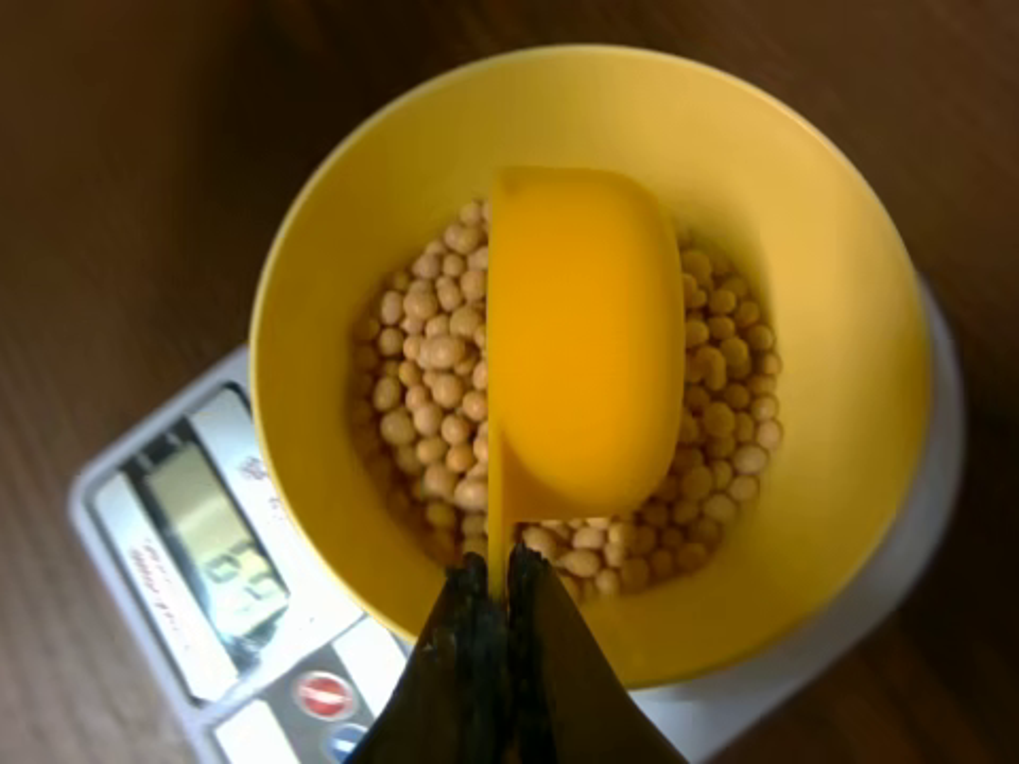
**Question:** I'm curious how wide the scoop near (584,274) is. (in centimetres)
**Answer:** 2.9

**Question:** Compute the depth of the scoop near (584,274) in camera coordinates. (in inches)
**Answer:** 4.1

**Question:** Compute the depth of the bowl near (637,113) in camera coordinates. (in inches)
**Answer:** 5.8

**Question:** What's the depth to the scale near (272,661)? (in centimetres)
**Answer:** 17.6

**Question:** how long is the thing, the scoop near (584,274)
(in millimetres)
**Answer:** 55

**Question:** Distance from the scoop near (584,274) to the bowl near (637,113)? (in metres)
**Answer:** 0.062

